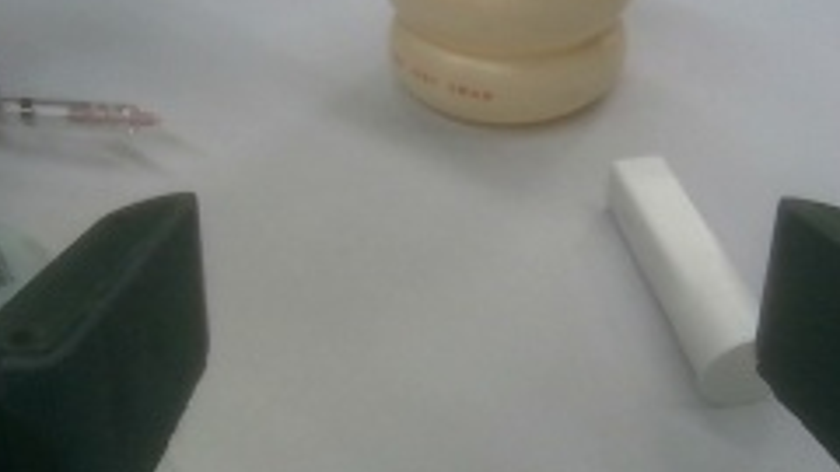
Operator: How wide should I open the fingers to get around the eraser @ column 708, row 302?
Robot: 2.3 cm.
